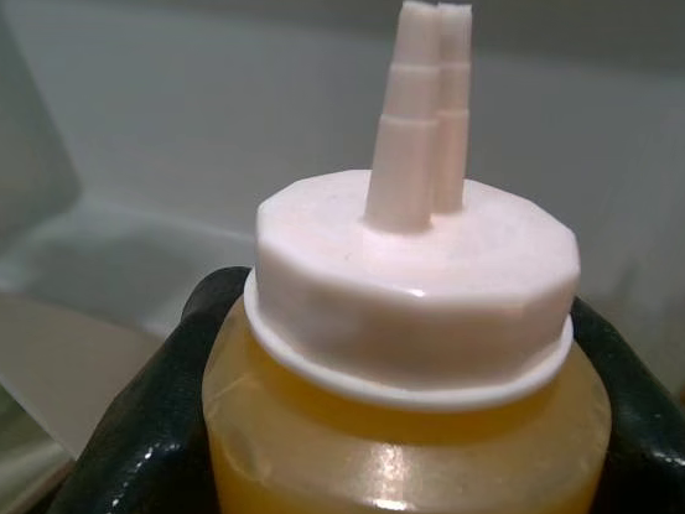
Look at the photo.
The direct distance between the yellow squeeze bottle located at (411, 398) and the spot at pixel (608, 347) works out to three centimetres.
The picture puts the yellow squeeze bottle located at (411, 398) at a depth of five centimetres.
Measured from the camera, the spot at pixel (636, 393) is six centimetres away.
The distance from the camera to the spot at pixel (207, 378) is six centimetres.
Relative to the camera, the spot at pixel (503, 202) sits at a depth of seven centimetres.
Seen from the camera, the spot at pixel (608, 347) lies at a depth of seven centimetres.
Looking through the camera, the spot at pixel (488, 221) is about six centimetres away.
